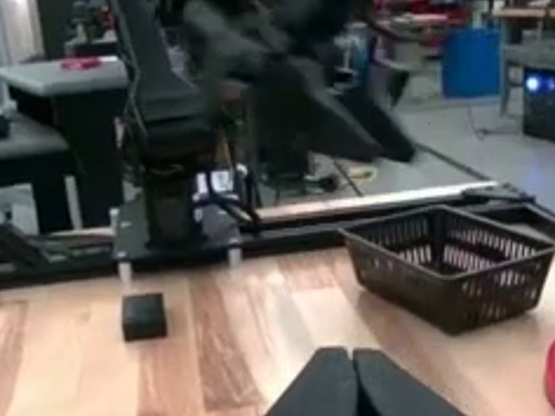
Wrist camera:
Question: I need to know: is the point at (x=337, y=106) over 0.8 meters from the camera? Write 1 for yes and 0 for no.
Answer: 0

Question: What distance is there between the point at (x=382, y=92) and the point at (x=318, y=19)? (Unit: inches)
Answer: Around 2.7 inches

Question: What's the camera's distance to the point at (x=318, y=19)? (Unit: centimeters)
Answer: Around 51.2 centimeters

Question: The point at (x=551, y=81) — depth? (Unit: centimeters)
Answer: Around 458.5 centimeters

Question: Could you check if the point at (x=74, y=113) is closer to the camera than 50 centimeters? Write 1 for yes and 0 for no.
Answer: 0

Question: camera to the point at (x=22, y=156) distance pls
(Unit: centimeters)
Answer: Around 116.9 centimeters

